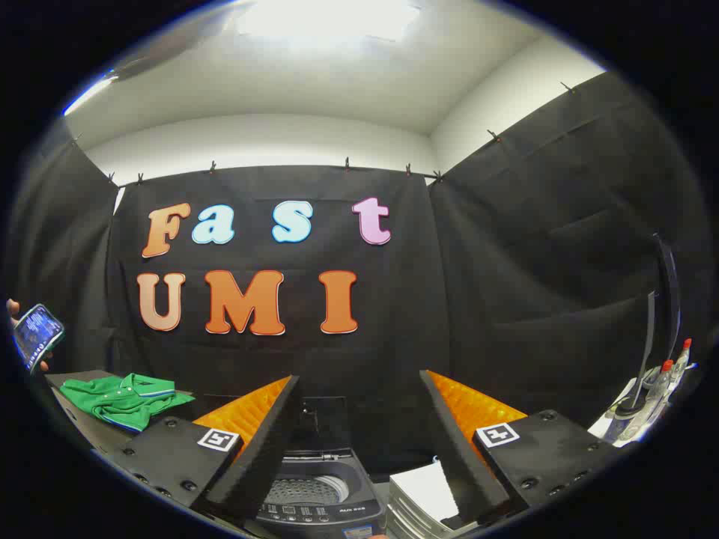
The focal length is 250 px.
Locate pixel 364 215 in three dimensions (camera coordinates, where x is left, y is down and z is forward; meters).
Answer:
(-0.027, -0.349, 1.345)

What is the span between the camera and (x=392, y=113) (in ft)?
7.321

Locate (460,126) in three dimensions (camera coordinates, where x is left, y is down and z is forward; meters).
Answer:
(-1.021, -1.683, 1.945)

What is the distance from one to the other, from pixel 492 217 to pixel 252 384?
1.548 meters

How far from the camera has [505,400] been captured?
84.2cm

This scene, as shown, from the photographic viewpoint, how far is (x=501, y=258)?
41.72 inches

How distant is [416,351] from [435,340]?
0.127 metres

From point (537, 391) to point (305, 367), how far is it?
42.13 inches

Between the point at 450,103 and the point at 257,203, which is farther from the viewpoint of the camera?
the point at 450,103

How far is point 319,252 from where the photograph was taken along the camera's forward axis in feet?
3.964

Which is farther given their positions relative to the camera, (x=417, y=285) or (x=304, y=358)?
(x=417, y=285)

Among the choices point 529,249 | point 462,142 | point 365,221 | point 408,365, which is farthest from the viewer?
point 462,142

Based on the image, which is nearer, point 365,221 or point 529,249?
point 529,249

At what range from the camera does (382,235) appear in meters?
1.333

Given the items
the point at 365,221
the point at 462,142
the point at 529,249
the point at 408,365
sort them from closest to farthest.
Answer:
the point at 529,249
the point at 408,365
the point at 365,221
the point at 462,142

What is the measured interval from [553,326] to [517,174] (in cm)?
86.6

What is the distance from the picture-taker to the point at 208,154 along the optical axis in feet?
5.846

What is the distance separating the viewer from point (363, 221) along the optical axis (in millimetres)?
1331

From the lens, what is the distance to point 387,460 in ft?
3.118

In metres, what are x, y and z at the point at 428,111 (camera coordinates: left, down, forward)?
(-0.771, -2.061, 2.150)

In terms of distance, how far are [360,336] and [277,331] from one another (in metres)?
0.394

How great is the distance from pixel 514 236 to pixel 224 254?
4.701 ft

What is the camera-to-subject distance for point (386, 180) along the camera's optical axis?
146.8 cm
